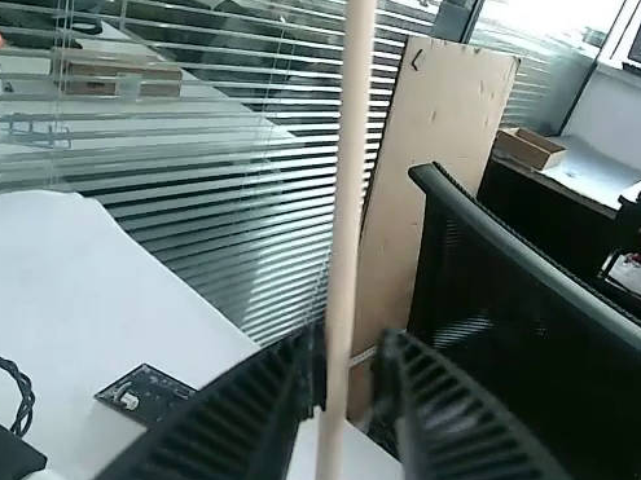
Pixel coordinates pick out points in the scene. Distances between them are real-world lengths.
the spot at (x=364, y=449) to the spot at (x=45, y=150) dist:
18.1 inches
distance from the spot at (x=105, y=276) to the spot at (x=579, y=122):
52.3 inches
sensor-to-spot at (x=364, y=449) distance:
18.6 inches
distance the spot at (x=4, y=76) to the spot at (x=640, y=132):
55.6 inches
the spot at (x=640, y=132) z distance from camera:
57.3 inches
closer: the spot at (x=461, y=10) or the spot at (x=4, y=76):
the spot at (x=4, y=76)
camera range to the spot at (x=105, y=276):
22.2 inches
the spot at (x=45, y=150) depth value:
25.5 inches
